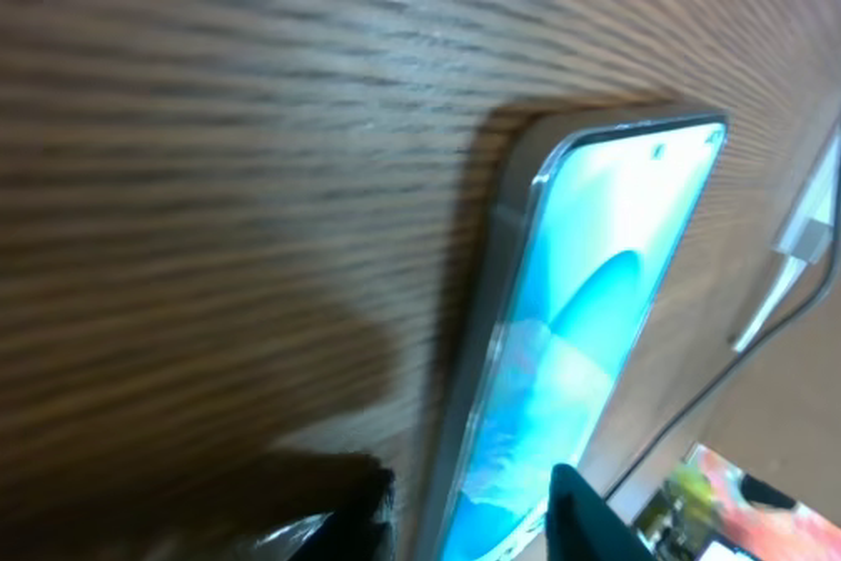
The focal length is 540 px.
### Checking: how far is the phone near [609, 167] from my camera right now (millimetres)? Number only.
85

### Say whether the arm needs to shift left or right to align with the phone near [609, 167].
right

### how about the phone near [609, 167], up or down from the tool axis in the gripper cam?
up

